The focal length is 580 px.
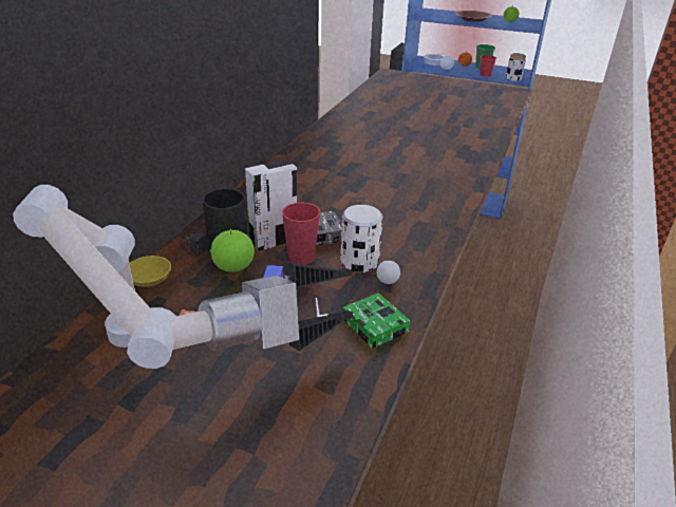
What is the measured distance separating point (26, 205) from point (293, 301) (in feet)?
1.250

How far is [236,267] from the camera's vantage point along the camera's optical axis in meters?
1.056

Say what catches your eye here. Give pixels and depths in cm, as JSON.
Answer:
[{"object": "ball", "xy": [388, 271], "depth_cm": 104.3}, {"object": "box", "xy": [269, 201], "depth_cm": 109.8}, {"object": "mug", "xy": [224, 217], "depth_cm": 108.8}, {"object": "cup", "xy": [301, 231], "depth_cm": 105.9}]

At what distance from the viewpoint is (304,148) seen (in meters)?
1.560

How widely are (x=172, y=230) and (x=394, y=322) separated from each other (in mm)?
900

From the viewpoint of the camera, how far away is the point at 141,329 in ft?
2.321

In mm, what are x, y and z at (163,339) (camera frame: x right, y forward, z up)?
(-214, 702, -105)

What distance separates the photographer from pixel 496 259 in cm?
262.7

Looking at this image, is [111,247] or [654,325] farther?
[111,247]

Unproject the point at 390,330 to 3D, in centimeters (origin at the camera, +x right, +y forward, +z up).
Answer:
(8.3, 93.0, -12.2)

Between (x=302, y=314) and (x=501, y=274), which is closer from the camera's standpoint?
(x=302, y=314)

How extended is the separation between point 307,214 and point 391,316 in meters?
0.277

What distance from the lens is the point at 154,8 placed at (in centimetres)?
134.1

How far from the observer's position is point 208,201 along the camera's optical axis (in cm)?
113.2

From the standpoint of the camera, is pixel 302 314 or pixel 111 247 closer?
pixel 111 247

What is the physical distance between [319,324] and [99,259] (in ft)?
1.058

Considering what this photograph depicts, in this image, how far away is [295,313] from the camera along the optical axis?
0.808m

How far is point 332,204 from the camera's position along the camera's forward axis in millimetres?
1311
